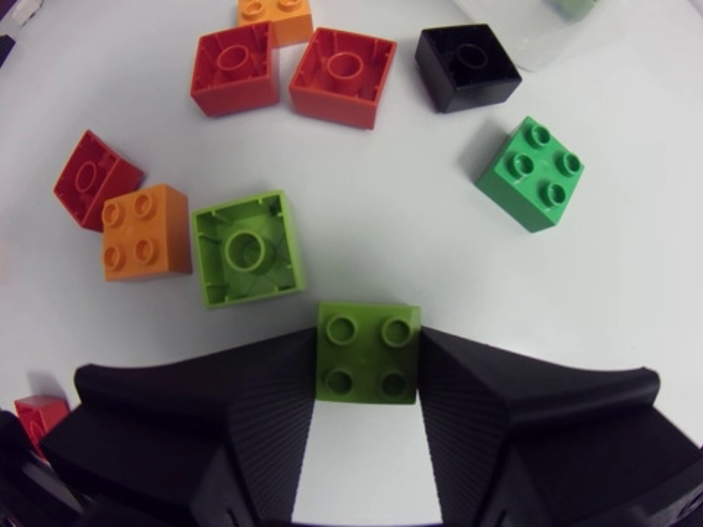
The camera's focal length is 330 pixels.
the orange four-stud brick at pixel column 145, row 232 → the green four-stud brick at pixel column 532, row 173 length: 0.137 m.
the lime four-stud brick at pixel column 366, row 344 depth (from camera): 0.095 m.
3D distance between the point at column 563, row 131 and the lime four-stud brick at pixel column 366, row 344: 0.130 m.
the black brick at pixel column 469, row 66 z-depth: 0.104 m.
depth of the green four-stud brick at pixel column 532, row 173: 0.100 m.
